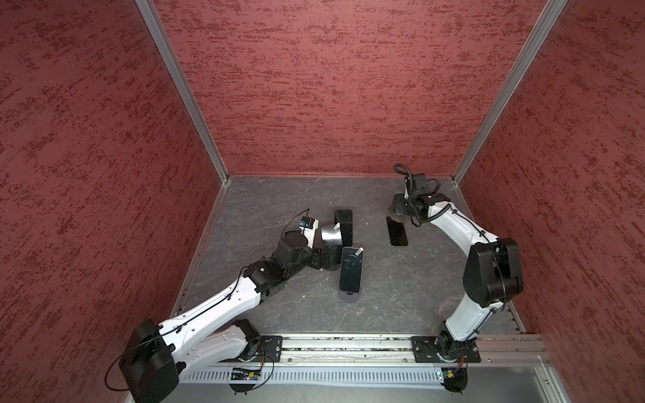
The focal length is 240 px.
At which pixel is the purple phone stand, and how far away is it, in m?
(350, 297), 0.860 m
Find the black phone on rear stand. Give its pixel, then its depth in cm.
(345, 217), 93.8 cm
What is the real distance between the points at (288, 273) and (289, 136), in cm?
66.2
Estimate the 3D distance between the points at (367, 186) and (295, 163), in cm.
37.3
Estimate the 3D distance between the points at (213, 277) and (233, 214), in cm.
28.8
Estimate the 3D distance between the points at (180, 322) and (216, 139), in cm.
86.1
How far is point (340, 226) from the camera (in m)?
0.90
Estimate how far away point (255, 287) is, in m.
0.53
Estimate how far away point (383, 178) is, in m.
1.24
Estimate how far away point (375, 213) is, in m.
1.10
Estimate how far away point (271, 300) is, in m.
0.86
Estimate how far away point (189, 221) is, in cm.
96.8
